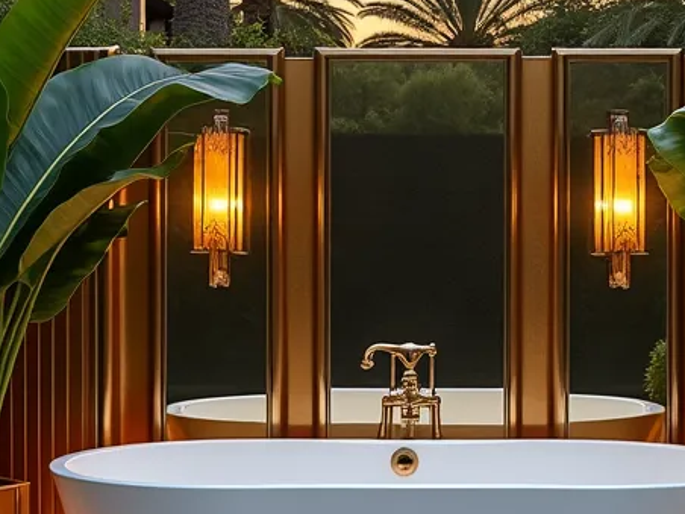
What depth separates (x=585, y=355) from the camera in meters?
3.98

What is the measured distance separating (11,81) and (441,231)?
1399 millimetres

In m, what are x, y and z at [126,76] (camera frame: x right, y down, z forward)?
(-0.58, -0.49, 3.57)

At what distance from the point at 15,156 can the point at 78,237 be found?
0.36m

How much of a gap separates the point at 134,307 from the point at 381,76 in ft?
3.44

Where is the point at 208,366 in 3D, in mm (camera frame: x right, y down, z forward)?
(-414, 339, 4056)

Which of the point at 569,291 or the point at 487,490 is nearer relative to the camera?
the point at 487,490

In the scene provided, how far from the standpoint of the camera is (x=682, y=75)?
3.99 metres

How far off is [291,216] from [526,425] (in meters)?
0.98

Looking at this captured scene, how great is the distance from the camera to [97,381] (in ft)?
13.2

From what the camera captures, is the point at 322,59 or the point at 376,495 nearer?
the point at 376,495

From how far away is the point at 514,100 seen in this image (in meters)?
4.03

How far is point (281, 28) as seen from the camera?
13645mm

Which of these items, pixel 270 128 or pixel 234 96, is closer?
pixel 234 96

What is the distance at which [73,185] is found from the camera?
3580mm

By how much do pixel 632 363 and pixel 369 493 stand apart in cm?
126

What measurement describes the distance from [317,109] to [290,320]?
66 centimetres

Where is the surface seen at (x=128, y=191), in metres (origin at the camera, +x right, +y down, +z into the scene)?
(-0.65, -0.20, 4.03)

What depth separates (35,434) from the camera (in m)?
4.02

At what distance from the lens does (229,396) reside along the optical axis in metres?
4.06

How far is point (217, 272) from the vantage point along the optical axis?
158 inches
